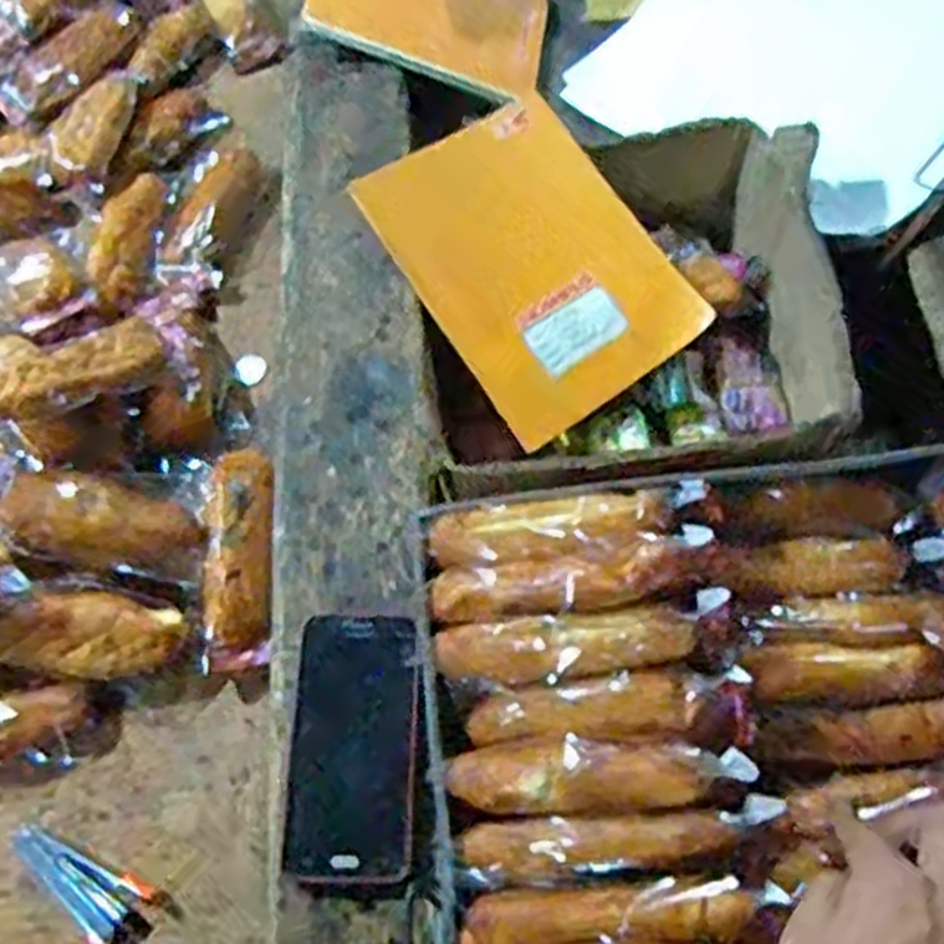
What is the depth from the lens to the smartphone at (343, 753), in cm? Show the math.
Opposite edges: (361, 616), (346, 892)
Physical span parallel to the image plane: about 15.8 cm
Span in pixels = sqrt((361 - 346)^2 + (892 - 616)^2) = 276 px
Focal length: about 920 px
Distance = focal length * physical span / span in pixels = 920 * 15.8 / 276 = 52.7 cm
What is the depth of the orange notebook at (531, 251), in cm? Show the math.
Opposite edges: (441, 138), (619, 395)
Physical span parallel to the image plane: about 21.0 cm
Span in pixels = sqrt((619 - 441)^2 + (395 - 138)^2) = 313 px
Distance = focal length * physical span / span in pixels = 920 * 21.0 / 313 = 61.7 cm
